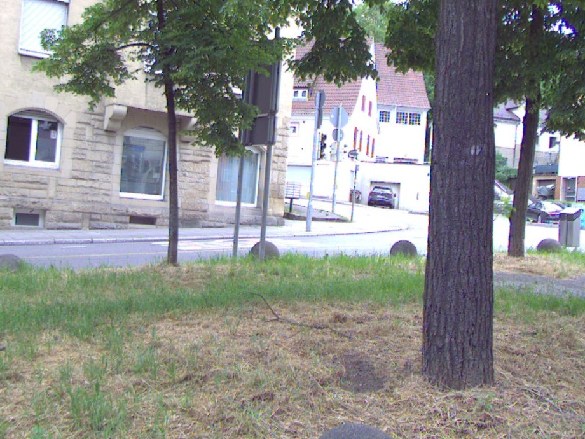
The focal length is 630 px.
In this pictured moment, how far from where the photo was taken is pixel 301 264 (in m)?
8.41

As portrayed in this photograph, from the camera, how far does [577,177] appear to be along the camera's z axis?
54.2 metres

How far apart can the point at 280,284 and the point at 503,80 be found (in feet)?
23.2

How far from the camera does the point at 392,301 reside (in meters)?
6.32

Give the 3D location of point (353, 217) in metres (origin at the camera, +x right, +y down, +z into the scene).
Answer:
(2.39, -0.10, 25.66)

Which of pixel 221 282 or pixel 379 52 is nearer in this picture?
pixel 379 52

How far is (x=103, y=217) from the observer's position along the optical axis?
17979 millimetres

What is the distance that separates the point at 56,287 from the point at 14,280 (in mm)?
447

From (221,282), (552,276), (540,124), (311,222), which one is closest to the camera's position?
(221,282)

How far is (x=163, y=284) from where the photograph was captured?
22.0 ft

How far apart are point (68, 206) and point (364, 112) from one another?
37.6 m

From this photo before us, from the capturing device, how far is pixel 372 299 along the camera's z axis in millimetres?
6255

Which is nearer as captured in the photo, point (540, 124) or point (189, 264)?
point (189, 264)

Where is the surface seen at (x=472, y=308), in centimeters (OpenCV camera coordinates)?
(167, 81, 618)

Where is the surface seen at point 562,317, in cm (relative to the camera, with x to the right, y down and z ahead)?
(251, 88, 630)

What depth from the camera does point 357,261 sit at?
929 cm

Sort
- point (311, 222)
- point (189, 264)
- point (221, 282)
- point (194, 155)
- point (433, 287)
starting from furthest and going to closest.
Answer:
1. point (311, 222)
2. point (194, 155)
3. point (189, 264)
4. point (221, 282)
5. point (433, 287)

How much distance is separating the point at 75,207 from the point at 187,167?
3795 mm

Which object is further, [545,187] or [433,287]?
[545,187]

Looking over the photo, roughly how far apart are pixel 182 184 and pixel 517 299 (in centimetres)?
1402

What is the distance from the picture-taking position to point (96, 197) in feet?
58.6

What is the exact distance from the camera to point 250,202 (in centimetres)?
2138

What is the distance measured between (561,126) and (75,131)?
1243cm
